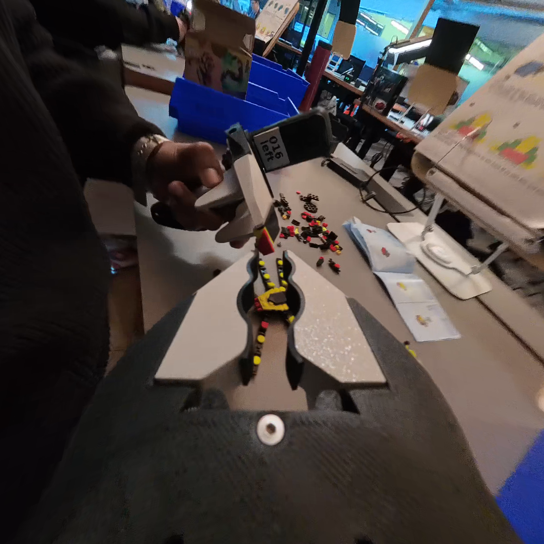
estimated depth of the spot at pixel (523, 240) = 33.9cm
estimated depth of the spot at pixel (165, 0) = 95.9cm
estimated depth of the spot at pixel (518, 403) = 31.2cm
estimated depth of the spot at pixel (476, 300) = 45.7cm
